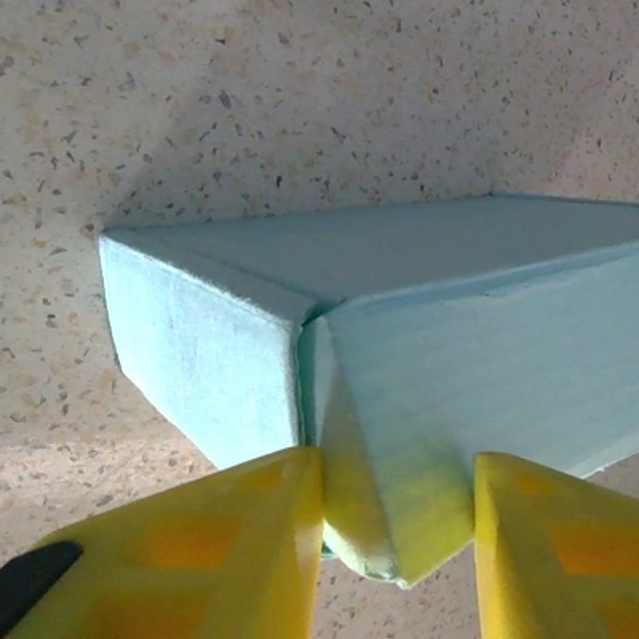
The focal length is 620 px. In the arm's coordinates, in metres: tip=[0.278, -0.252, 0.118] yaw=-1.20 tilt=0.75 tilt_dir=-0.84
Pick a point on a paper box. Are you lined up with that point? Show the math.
Paper box: pixel (548, 320)
Where the gripper would land if lowered vertically: (395, 483)
Gap right in the image ≈ 0.037 m
Gap up in the image ≈ 0.018 m
Image right, in the arm's axes = (cos(yaw), sin(yaw)) = (cos(-1.20), sin(-1.20)) = (0.362, -0.932)
Image up, in the arm's axes = (-sin(yaw), cos(yaw)) = (0.932, 0.362)
Move = gap right × image right + gap up × image up = 0.037 × (0.362, -0.932) + 0.018 × (0.932, 0.362) = (0.030, -0.028) m
New position = tip + move = (0.278, -0.252) + (0.030, -0.028) = (0.308, -0.280) m
Distance to move = √(0.030² + (-0.028)²) = 0.041 m
Lined up (within 0.02 m)? 0.041 ≥ 0.02, so no
